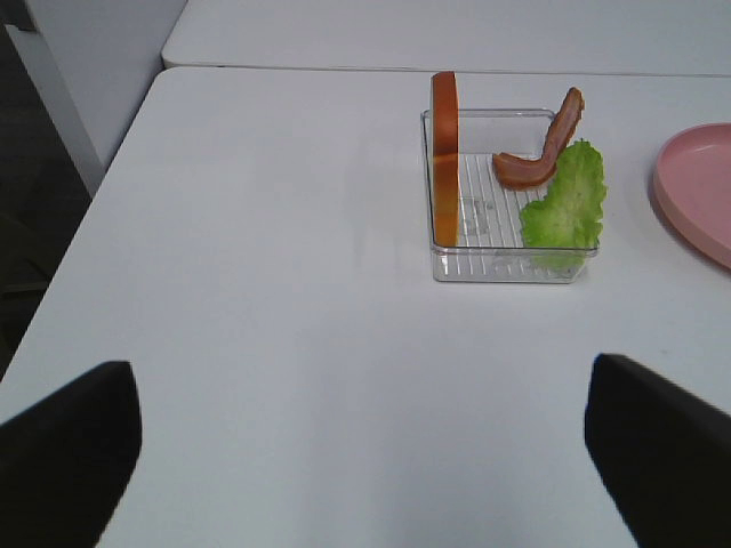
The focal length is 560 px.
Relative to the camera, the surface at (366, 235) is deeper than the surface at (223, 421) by 12.0 centimetres.
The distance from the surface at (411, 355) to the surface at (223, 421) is 14.7 centimetres.
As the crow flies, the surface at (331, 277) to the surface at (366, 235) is 5.9 centimetres.
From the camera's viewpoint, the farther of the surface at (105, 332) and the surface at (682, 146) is the surface at (682, 146).
